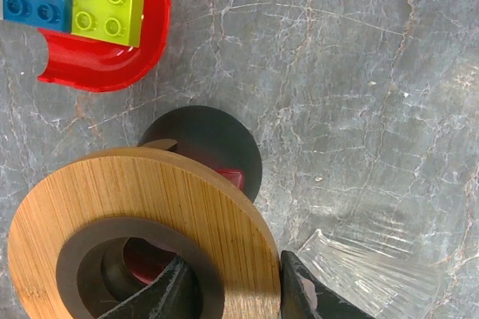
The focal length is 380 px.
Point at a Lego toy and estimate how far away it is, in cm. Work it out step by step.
Position in the image: (45, 19)
Edges: (3, 16), (70, 16)
Size in the image = 70 - 3 = 67 px
Real size ≈ 3.4 cm
Depth = focal length × real size / size in the image = 380 × 3.4 / 67 = 19.3 cm
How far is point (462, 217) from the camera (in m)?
0.28
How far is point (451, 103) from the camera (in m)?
0.25
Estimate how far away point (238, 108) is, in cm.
26.1
